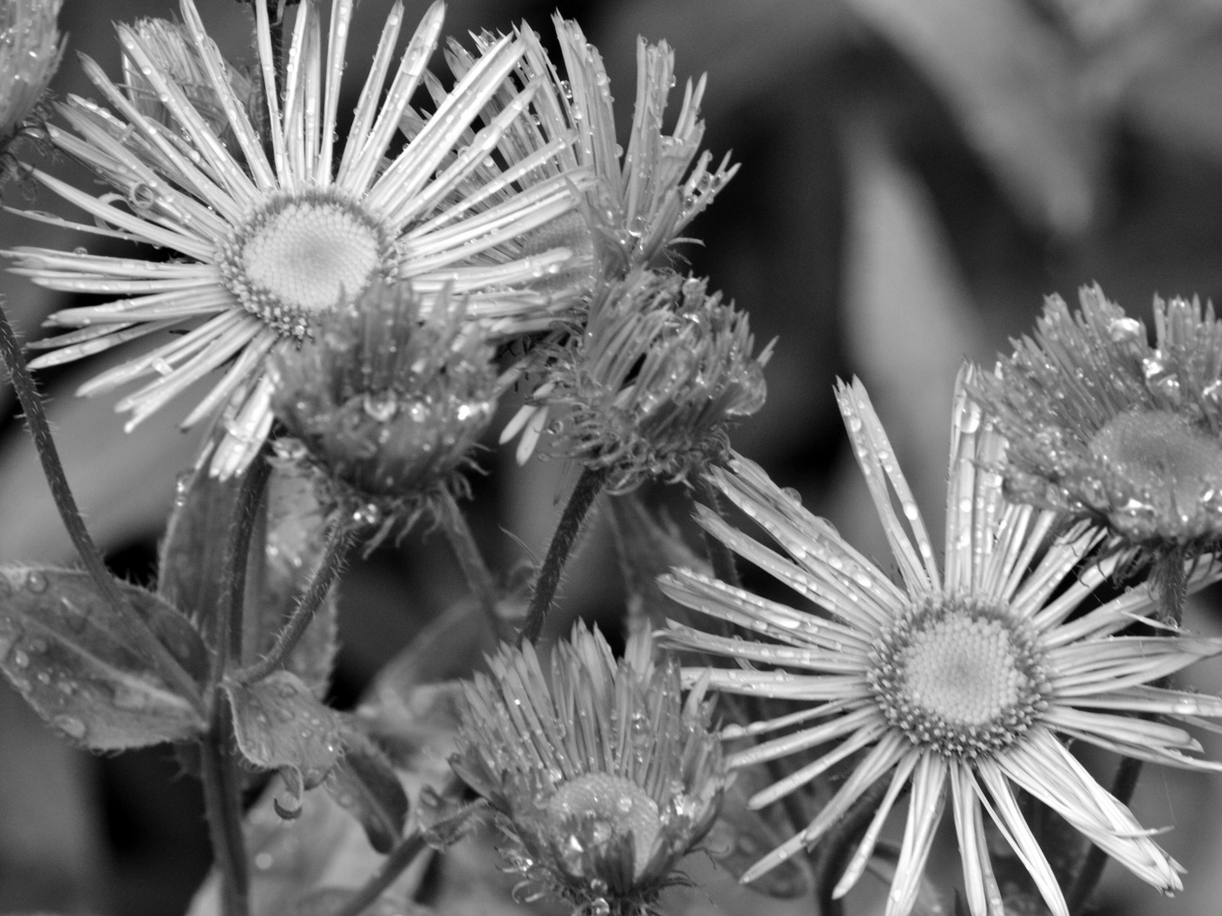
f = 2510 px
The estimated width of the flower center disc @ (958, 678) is 1 cm.
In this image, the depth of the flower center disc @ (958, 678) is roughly 15 cm.
